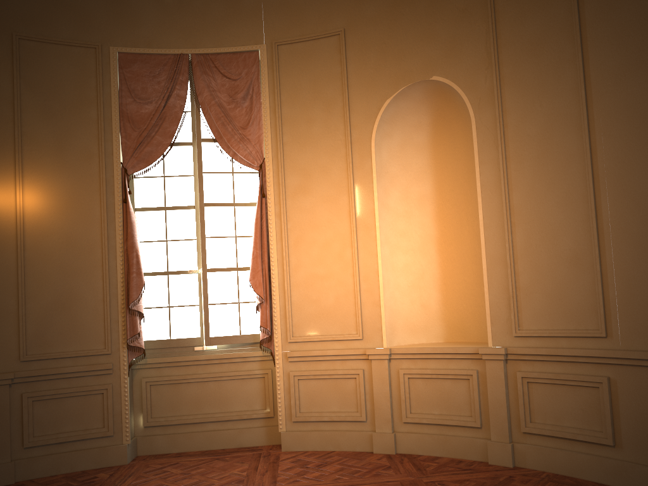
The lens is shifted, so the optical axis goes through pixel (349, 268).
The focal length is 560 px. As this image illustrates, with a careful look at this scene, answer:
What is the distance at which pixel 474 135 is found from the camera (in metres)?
4.47

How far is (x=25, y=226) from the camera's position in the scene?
4769 mm

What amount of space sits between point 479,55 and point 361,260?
1.94 meters

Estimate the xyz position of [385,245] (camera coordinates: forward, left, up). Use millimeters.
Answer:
(4982, -318, 205)

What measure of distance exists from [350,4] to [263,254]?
2.40m

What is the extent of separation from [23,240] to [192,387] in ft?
6.38

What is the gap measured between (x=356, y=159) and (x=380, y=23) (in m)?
1.22

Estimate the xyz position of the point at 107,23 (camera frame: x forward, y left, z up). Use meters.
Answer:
(5.16, 2.23, 2.26)

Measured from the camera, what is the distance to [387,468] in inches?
171

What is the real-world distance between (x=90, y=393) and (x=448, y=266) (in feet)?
11.0

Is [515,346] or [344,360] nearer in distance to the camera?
[515,346]

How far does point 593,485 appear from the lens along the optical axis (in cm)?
369

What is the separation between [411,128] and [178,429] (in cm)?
354

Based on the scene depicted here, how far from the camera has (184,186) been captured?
17.7ft

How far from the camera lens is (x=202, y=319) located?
532cm

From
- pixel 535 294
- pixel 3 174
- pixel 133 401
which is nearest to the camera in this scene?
pixel 535 294

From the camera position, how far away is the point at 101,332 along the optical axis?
495 cm

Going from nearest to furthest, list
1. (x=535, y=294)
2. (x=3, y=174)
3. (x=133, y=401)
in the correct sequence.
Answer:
(x=535, y=294) < (x=3, y=174) < (x=133, y=401)

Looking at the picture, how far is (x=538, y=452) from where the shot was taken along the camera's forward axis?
4074 mm

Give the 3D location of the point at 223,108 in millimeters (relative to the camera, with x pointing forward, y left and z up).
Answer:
(5293, 1196, 1513)

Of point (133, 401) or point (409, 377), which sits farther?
point (133, 401)

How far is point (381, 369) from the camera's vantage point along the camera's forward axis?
15.8 feet
